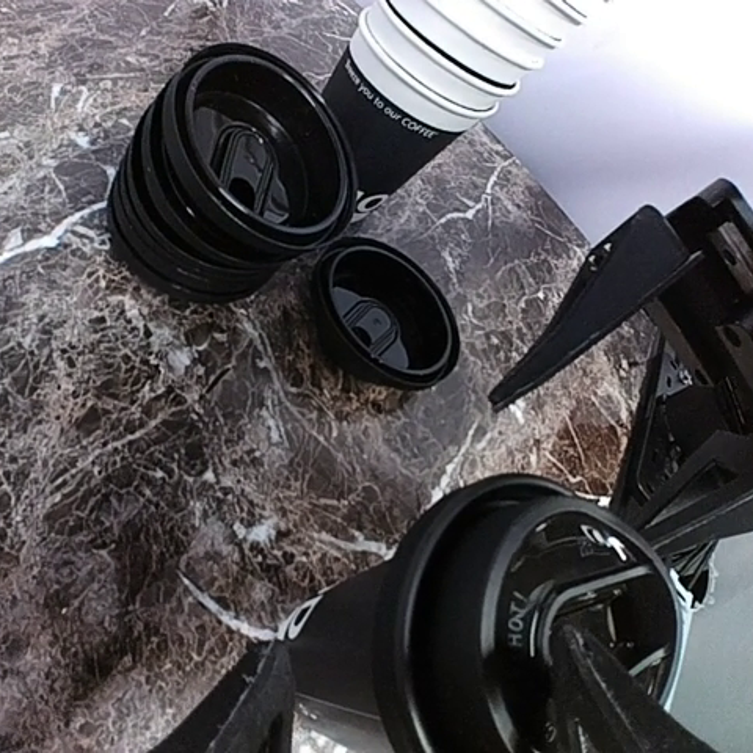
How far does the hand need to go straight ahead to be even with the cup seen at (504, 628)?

0.6 centimetres

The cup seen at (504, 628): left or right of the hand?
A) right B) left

A)

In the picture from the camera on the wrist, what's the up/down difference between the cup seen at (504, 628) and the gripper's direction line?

Up 0.3 centimetres

